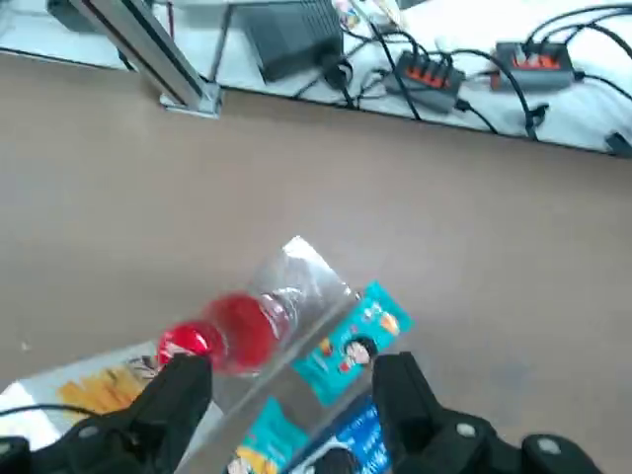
Please report the distance between the lens and the spot at x=339, y=197. Report lengths in mm.
=> 517 mm
distance from camera to the spot at x=83, y=136? Report lengths in mm.
=> 551 mm
How far away does the spot at x=345, y=255 sit from the point where this was shot? Report lengths in mm.
=> 508 mm
Give the depth of the spot at x=543, y=112 relative to the camera. Report lengths in mm.
=> 491 mm
Tell me the distance between the camera and the spot at x=605, y=100. Report lengths in mm.
=> 503 mm
From where this photo was taken, how far away is the spot at x=598, y=278? Report lengths in mm.
=> 483 mm
what depth is the spot at x=57, y=234 at
Report lengths in mm.
=> 539 mm
